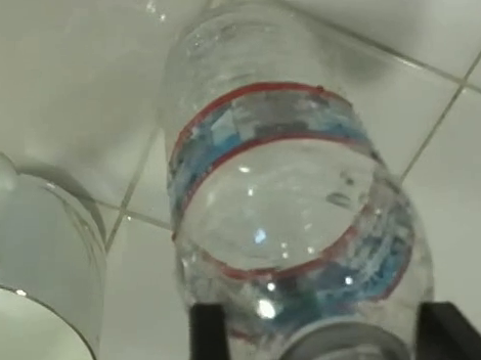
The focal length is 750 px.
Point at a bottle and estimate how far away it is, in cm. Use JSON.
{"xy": [297, 229], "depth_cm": 17.2}
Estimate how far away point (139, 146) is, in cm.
32.7
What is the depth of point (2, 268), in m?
0.244
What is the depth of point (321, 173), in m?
0.178
